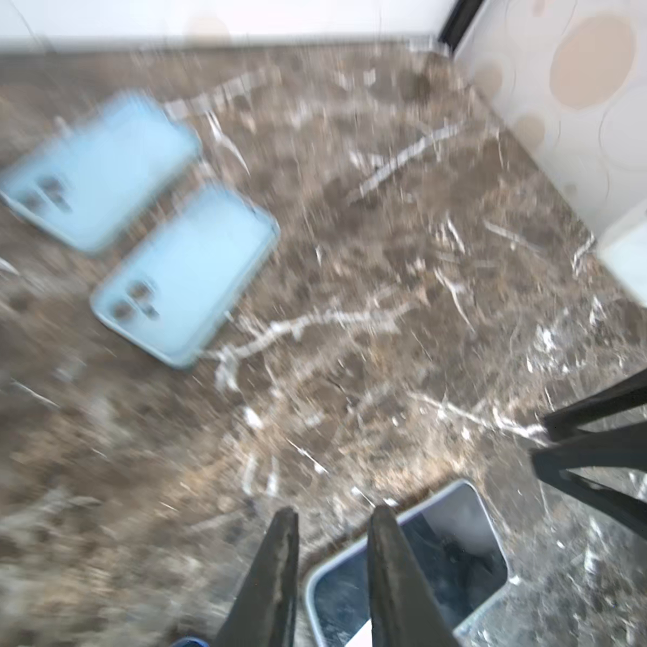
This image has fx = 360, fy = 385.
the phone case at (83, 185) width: 8.6 cm.
